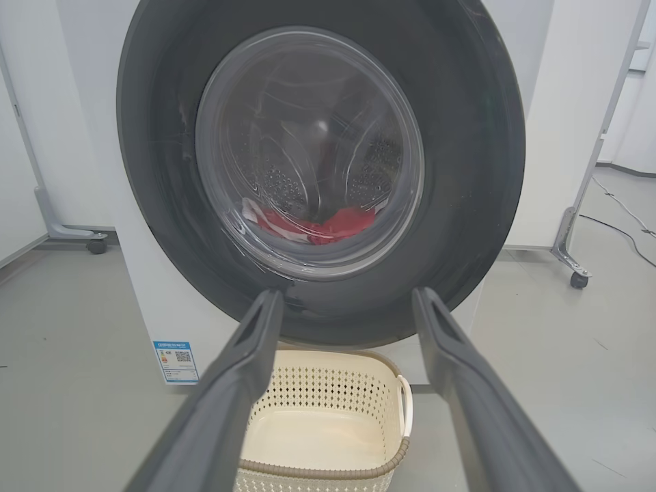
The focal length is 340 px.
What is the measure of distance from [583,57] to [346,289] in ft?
3.25

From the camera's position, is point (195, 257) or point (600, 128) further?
point (600, 128)

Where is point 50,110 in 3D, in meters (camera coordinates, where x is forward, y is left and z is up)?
(0.967, 0.780, 0.384)

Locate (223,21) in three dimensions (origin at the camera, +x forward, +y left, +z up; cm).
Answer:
(36.8, 11.1, 24.1)

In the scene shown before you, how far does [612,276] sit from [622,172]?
2.19m

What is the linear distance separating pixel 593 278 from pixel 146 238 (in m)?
1.33

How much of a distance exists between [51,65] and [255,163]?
81.4 cm

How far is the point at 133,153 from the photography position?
443 millimetres

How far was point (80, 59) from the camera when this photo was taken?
0.43 meters

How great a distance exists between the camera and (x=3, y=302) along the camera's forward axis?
35.09 inches

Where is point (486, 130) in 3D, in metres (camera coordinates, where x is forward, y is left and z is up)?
(0.304, -0.147, 0.106)

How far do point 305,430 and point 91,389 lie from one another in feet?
1.43

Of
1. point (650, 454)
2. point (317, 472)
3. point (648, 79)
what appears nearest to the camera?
point (317, 472)

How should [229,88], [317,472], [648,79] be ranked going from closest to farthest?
[317,472] → [229,88] → [648,79]

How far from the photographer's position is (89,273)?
1038 mm

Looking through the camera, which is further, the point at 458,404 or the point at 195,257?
the point at 195,257

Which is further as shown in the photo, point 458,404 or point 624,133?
point 624,133

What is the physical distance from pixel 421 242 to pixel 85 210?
1146mm

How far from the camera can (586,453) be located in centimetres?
54.1

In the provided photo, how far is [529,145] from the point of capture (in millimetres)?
989

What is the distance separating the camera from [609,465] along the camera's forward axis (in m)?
0.52

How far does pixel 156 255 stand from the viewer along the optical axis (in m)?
0.53

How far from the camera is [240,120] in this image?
489mm
